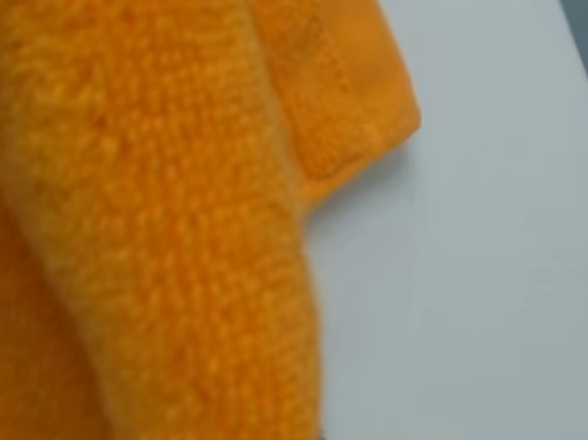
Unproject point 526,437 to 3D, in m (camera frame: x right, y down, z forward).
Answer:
(0.073, 0.069, 0.316)

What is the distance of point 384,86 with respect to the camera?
23.5 cm

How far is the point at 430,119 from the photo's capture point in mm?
266

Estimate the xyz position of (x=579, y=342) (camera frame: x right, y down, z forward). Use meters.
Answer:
(0.091, 0.039, 0.321)

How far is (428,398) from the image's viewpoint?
0.941 ft

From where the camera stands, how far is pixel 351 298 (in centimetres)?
26.1

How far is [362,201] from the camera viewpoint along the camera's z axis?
10.13 inches

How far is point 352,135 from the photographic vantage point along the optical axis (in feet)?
0.75

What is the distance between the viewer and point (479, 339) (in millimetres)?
296

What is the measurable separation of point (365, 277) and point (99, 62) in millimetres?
176

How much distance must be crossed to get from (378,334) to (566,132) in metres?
0.09

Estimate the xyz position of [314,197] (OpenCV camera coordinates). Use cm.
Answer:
(0.5, -0.5, 22.7)

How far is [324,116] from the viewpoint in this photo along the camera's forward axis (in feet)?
0.74

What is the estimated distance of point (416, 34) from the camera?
0.26 meters

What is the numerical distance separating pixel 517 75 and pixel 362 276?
7.5 cm

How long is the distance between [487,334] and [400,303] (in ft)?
0.13

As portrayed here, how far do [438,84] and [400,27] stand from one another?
0.02m

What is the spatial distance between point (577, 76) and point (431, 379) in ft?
0.33
